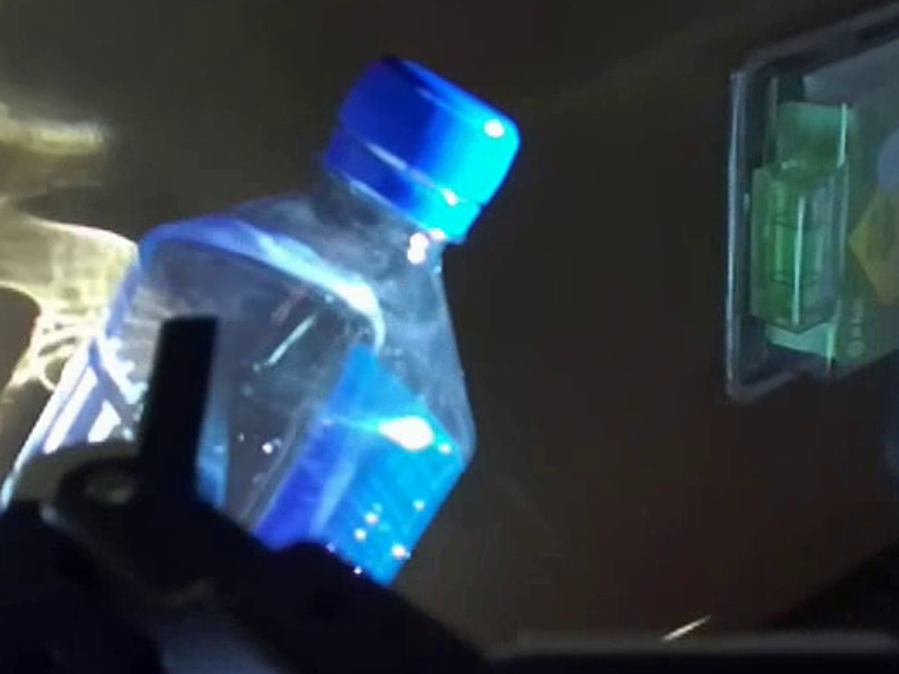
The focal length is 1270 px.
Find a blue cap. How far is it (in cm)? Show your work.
Location: (427, 140)
Edge pixels: (344, 99), (495, 189)
Size in pixels = sqrt((495 - 344)**2 + (189 - 99)**2) = 176 px
Actual size ~ 3.1 cm
Distance from the camera = focal length * actual size / size in pixels = 1270 * 3.1 / 176 = 22.4 cm
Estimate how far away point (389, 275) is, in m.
0.212
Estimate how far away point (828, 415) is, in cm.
38.7
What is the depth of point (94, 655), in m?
0.116
